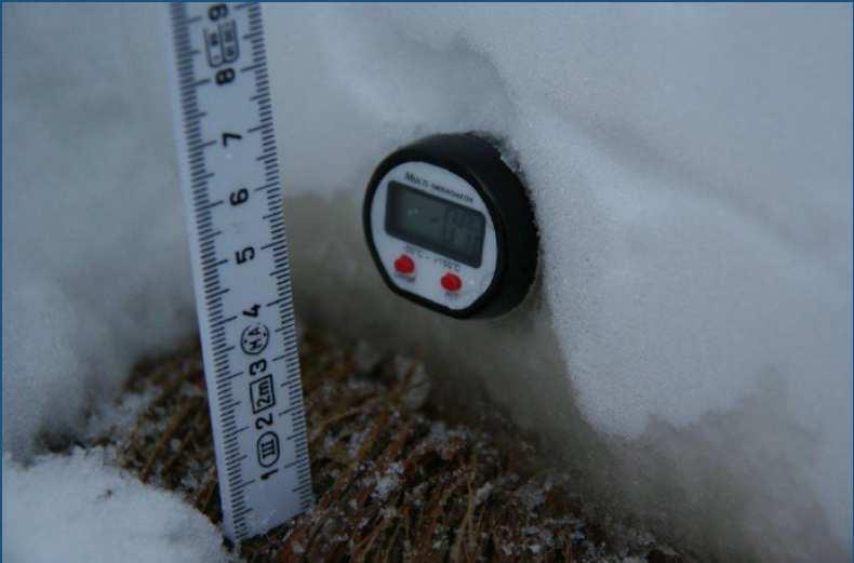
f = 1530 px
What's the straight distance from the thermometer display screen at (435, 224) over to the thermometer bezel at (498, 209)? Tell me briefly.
Roughly 18mm.
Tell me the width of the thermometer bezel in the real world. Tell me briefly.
Just about 34mm.
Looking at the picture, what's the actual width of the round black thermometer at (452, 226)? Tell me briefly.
I'd say 35mm.
